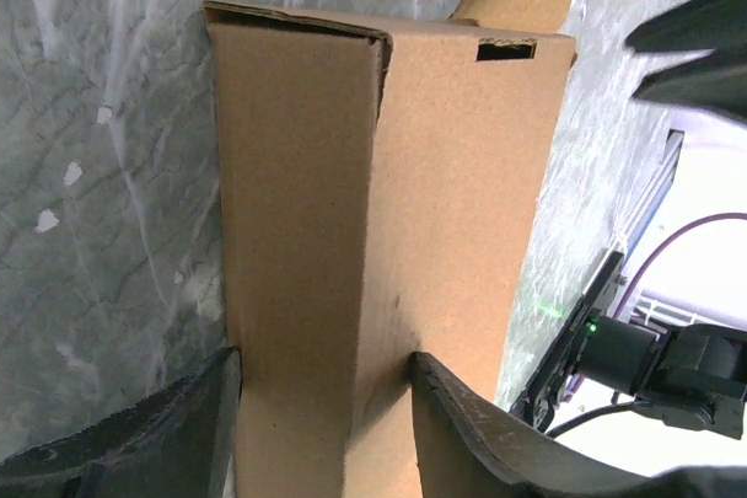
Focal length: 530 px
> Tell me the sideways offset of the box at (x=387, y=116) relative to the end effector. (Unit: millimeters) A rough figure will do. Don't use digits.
Right by fourteen millimetres
